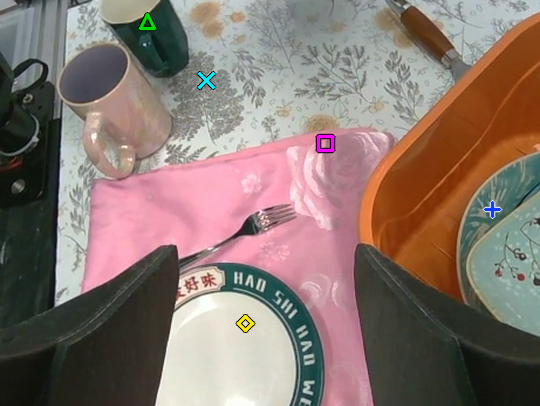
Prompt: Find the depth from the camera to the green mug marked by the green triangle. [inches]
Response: 20.5 inches

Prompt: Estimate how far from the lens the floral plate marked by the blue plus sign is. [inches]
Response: 15.2 inches

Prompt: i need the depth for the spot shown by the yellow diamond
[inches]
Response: 17.3 inches

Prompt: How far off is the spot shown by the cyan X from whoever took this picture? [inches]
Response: 23.7 inches

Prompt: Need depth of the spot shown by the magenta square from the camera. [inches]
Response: 19.9 inches

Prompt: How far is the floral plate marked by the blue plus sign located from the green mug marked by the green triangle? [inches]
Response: 16.2 inches

